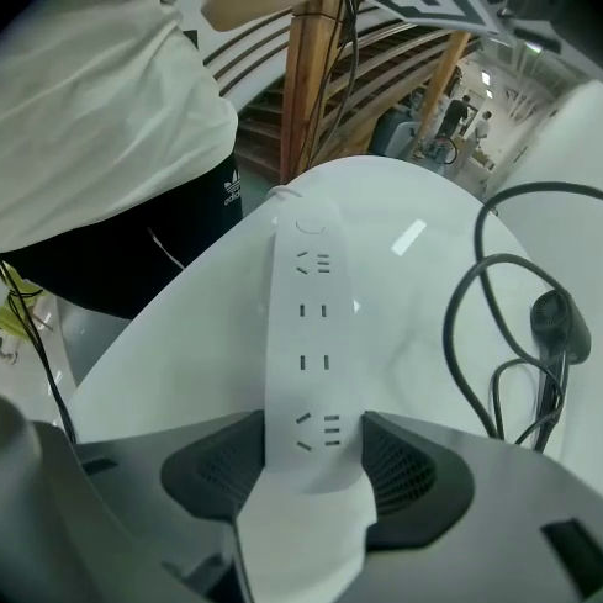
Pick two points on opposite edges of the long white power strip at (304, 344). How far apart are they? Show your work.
Physical span ≈ 5.3 cm
Edges: (268, 344), (355, 344)
Span in pixels = 355 - 268 = 87 px
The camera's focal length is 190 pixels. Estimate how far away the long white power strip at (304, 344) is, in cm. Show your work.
Depth = focal length · physical span / span in pixels = 190 · 5.3 / 87 = 11.6 cm
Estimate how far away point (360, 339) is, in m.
0.14
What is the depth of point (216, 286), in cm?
13.9
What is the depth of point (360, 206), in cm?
19.5
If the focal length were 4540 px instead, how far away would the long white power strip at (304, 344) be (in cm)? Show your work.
Depth = focal length · physical span / span in pixels = 4540 · 5.3 / 87 = 276.6 cm
